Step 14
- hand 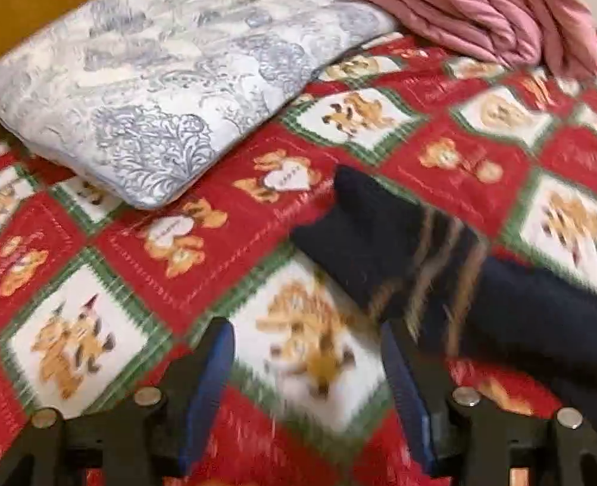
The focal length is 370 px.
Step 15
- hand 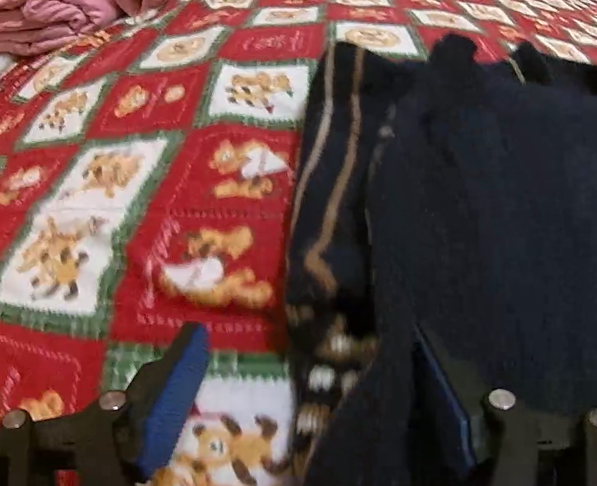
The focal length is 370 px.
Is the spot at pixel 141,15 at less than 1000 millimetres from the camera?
yes
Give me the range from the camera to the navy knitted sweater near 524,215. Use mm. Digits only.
141
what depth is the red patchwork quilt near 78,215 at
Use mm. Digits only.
182
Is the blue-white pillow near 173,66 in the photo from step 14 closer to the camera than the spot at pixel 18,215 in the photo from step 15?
no
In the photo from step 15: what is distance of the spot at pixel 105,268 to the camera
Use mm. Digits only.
157
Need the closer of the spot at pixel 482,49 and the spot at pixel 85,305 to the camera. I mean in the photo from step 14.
spot at pixel 85,305
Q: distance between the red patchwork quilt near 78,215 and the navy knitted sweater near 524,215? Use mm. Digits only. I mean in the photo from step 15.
232
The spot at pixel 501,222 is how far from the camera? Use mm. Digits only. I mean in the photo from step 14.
202
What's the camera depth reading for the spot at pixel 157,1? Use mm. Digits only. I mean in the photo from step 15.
446
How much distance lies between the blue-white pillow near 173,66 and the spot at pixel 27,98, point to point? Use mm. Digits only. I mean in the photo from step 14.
133
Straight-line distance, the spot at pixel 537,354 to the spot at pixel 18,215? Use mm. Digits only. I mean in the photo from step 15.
292
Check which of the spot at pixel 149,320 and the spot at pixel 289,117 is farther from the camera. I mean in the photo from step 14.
spot at pixel 289,117
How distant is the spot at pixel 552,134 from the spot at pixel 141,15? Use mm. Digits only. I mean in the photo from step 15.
541
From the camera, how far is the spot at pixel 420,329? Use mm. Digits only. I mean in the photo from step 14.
142
